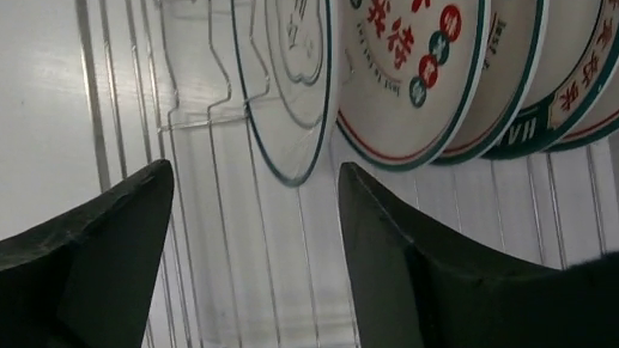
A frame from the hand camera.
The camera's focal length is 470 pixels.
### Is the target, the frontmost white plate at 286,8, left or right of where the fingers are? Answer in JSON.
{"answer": "right"}

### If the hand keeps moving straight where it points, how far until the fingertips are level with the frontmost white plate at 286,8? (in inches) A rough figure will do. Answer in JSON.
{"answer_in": 6}

